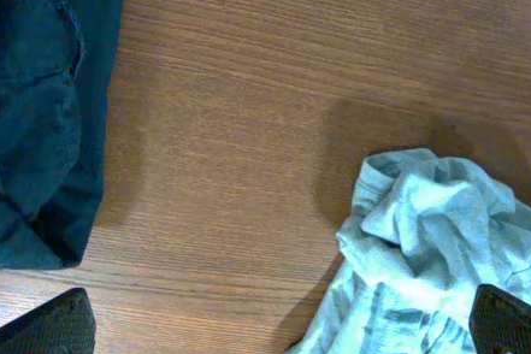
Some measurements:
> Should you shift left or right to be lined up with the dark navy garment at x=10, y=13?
Left, that's it.
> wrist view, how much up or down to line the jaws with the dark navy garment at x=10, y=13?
5.7 centimeters up in the wrist view.
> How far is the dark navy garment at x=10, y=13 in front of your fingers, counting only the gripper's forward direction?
Looks like 13.1 centimeters.
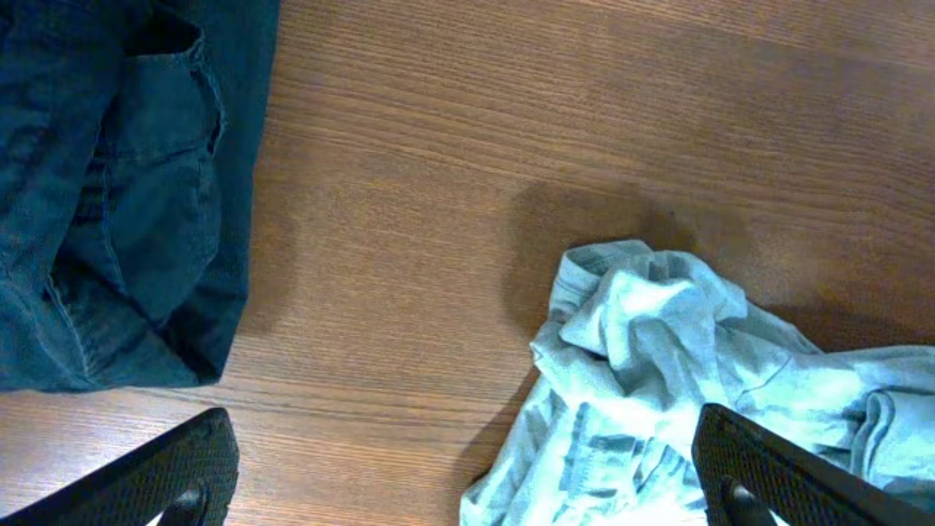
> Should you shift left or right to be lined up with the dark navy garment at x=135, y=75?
Left, that's it.
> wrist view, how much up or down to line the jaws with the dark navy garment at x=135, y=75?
5.7 centimeters up in the wrist view.
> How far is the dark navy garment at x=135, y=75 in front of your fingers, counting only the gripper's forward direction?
Looks like 13.1 centimeters.
